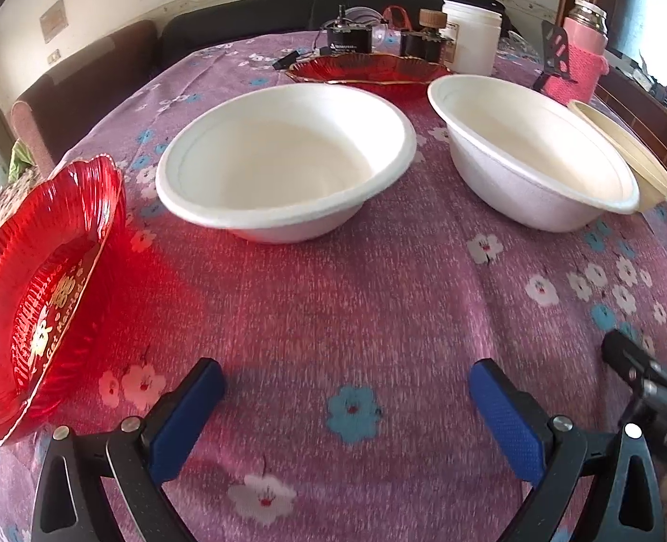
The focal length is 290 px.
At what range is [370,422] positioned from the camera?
0.109 metres

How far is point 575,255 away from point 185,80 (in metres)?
0.560

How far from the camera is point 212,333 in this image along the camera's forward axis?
5.30 inches

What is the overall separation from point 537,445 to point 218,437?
0.396ft

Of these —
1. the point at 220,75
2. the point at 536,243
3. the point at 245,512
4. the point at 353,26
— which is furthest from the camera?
the point at 220,75

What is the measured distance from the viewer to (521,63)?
0.416 metres

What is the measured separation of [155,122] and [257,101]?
0.207 metres

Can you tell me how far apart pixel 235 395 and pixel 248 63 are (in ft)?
1.595

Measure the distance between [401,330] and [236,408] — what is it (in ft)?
0.274

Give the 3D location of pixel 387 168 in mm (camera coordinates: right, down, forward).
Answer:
(24, -46, 124)

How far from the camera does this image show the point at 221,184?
17.7cm

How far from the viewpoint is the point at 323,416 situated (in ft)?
0.367

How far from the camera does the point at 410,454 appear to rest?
10.0 cm

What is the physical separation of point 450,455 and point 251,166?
20.6 centimetres

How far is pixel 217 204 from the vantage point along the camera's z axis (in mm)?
170

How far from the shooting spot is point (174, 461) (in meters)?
0.064

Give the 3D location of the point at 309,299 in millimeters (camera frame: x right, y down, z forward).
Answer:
(-12, 14, 143)

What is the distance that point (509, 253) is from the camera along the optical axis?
0.152m

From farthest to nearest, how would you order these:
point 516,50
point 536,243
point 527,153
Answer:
point 516,50
point 527,153
point 536,243

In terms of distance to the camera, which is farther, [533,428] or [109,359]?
[109,359]

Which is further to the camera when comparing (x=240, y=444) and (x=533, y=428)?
(x=240, y=444)

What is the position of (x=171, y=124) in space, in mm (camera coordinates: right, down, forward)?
(-187, -166, 267)

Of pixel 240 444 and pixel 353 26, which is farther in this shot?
pixel 353 26
